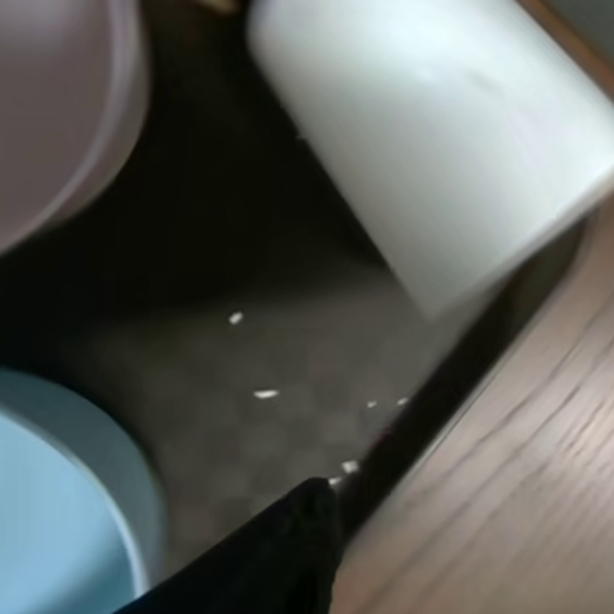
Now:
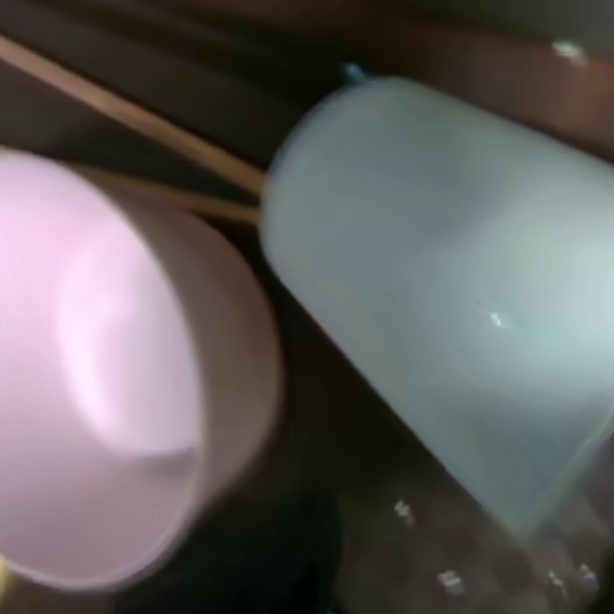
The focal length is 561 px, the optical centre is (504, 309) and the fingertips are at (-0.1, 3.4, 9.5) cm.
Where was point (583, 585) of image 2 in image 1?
[393, 408]
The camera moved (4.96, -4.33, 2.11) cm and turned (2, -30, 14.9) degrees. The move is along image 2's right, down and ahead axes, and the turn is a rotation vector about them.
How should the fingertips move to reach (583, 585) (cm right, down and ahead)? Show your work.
In image 1: (393, 408)
Lens distortion: small
Without the rotation = (393, 408) rotated by (-2, 30, -14.9) degrees = (727, 420)
Parallax in y = 420 - 585 = -165 px
Pixels from centre = 420 - 309 = 111 px
Depth = (focal length × move down - pixels from centre × move ahead) / parallax = (561 × (-4.33) - 111 × 2.11) / (-165) = (-2429.13 - 234.21) / (-165) = -2663.34 / (-165) = 16.1 cm
Right of the camera = (x - centre x) × depth / focal length = (583 - 504) × 16.1 / 561 = 2.3 cm
Down from the camera = (y - centre y) × depth / focal length = (585 - 309) × 16.1 / 561 = 7.9 cm
From the fingertips = (right, down, depth) - fingertips = (2.3, 7.9, 16.1) - (-0.1, 3.4, 9.5) = (2.4, 4.5, 6.6) cm
Between the fingers? no
